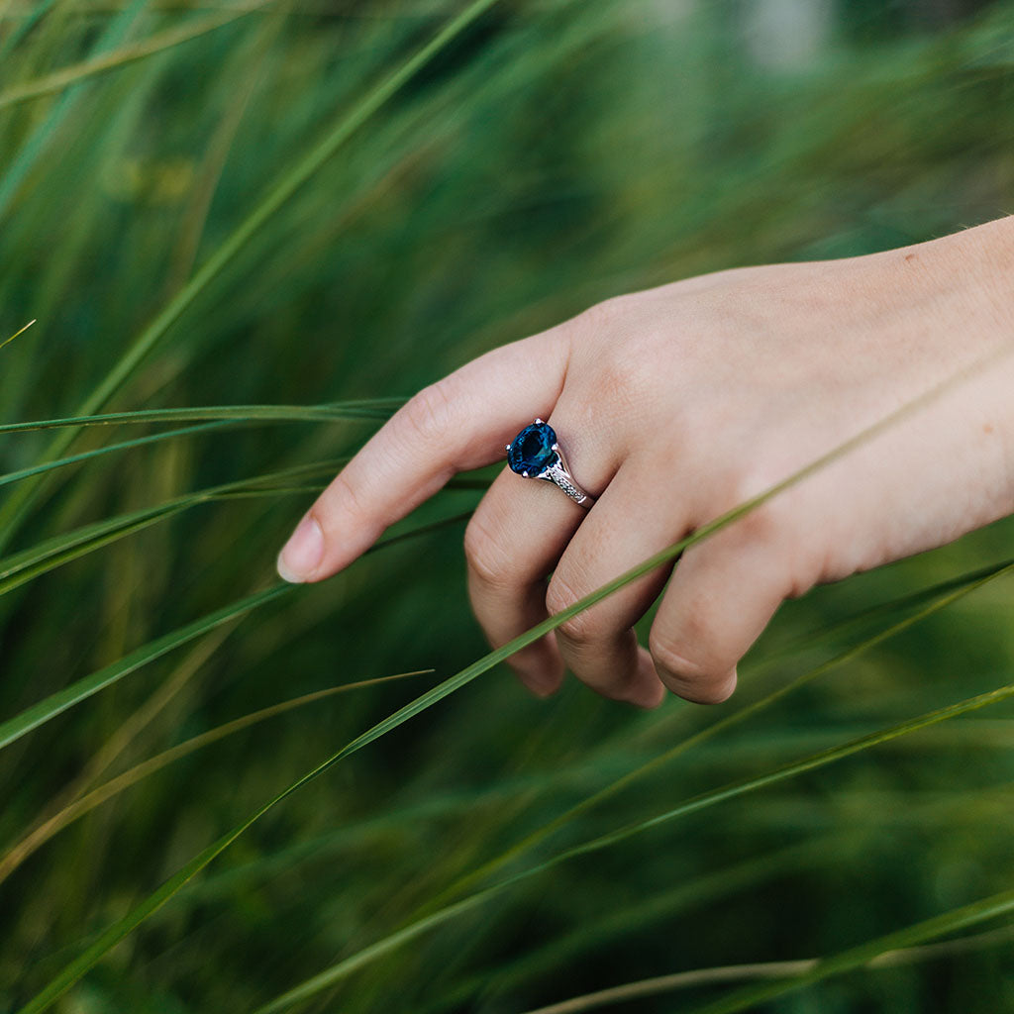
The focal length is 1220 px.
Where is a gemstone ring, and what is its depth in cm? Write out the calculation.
Location: (544, 460)
Endpoints: (518, 433), (590, 506)
Apparent size = √((590 - 518)² + (506 - 433)²) = 103 px
Actual size ≈ 2.0 cm
Distance = focal length · actual size / apparent size = 1220 · 2.0 / 103 = 23.7 cm
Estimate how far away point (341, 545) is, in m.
0.246
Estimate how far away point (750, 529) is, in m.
0.213
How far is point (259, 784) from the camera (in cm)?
30.5
